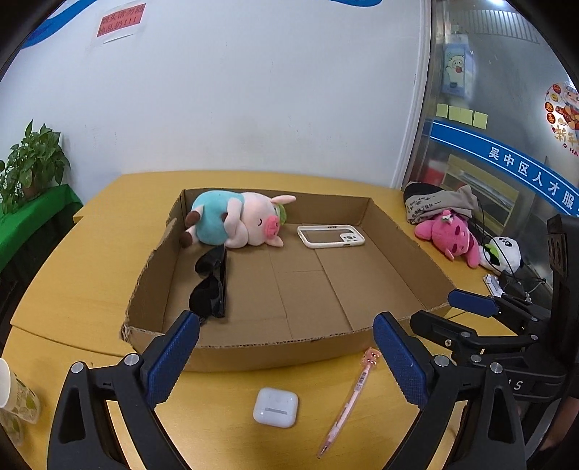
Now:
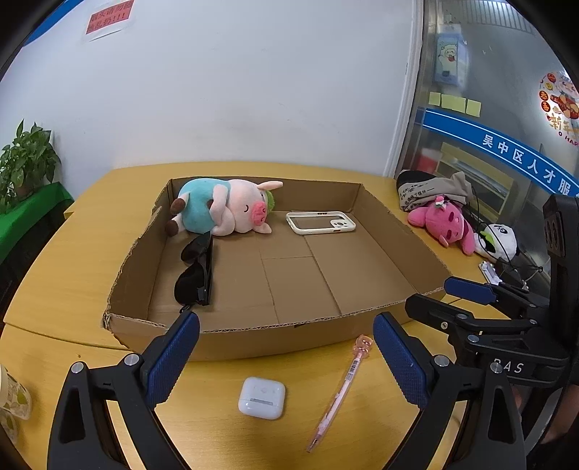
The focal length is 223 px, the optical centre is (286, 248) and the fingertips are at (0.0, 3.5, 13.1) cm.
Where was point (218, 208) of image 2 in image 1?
[232, 221]
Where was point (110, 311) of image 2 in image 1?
[129, 324]
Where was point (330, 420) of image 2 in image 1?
[340, 428]
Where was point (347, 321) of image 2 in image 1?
[358, 336]
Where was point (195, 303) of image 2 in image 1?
[210, 315]
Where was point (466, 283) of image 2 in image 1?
[470, 296]
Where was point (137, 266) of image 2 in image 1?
[153, 278]
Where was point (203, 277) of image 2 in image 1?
[218, 289]
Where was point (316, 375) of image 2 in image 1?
[327, 386]
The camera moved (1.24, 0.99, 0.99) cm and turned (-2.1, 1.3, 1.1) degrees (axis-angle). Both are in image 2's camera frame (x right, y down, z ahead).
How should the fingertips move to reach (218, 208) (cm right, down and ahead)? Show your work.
In image 1: (232, 221)
Lens distortion: small
Corrected for the turn = (232, 221) rotated by (2.1, -1.3, -1.1) degrees = (226, 214)
Shift in x = 226 − 218 = 8 px, too small to triangulate
Depth by eye ≈ 34.6 cm
Right of the camera ≈ -11.1 cm
Down from the camera ≈ -6.6 cm
Offset = (right, down, depth) − fingertips = (-11.1, -6.6, 34.6) − (0.0, 3.5, 13.1) = (-11.1, -10.1, 21.5) cm
Between the fingers? no
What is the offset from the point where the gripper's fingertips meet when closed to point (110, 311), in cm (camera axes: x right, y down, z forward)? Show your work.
In image 1: (129, 324)
Lens distortion: too large to triangulate
Depth by eye ≈ 15.5 cm
Right of the camera ≈ -16.7 cm
Down from the camera ≈ 5.9 cm
Offset = (right, down, depth) − fingertips = (-16.7, 5.9, 15.5) − (0.0, 3.5, 13.1) = (-16.7, 2.4, 2.4) cm
Between the fingers? no
